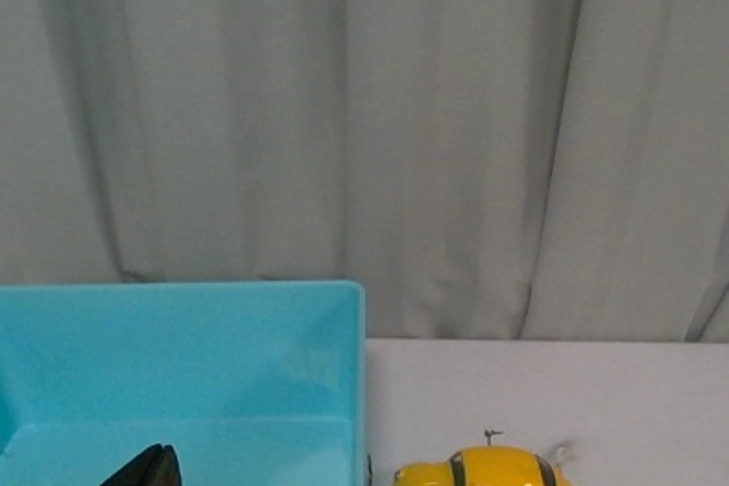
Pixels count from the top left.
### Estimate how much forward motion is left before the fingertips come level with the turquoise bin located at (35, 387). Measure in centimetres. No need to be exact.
31

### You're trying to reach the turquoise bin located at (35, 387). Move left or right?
left

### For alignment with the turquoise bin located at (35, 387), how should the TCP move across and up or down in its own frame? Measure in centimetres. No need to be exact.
left 24, down 22

